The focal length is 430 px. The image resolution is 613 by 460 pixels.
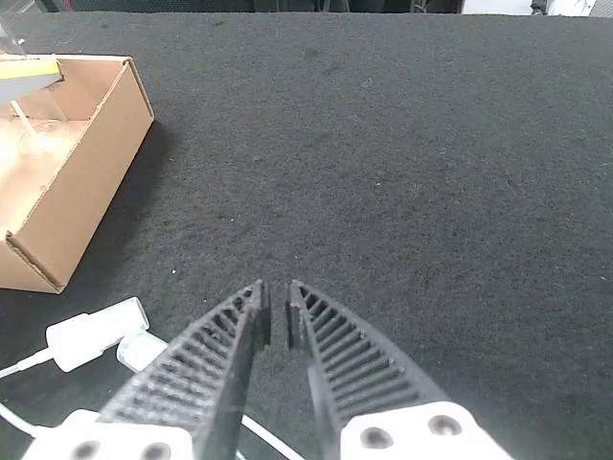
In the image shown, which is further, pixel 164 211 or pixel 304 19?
pixel 304 19

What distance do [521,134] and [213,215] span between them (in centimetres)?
25.2

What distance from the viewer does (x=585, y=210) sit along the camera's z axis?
0.299 m

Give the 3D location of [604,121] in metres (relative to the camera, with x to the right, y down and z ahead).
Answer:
(0.246, -0.085, 0.349)

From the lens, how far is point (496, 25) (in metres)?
0.441

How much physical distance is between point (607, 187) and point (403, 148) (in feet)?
0.480

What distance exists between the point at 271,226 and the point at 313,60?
0.205 meters

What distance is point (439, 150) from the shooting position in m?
0.344

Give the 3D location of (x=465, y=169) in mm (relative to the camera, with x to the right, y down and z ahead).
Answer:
(127, -44, 330)

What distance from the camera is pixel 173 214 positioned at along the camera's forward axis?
326 millimetres

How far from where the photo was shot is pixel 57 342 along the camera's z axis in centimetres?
23.7

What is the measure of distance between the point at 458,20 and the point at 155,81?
31.6cm

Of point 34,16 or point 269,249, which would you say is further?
point 34,16

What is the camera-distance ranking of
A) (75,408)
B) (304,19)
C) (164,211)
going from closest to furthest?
(75,408)
(164,211)
(304,19)

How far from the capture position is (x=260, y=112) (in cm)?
39.0

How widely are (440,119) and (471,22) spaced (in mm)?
155

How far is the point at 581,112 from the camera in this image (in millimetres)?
357

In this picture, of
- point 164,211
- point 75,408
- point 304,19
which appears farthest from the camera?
point 304,19

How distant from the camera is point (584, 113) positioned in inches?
14.03

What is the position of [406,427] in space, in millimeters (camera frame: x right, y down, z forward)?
(19, 37, 79)

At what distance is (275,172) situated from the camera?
0.344m

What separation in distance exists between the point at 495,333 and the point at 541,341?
2.5 centimetres

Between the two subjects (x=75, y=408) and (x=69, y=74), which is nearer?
(x=75, y=408)
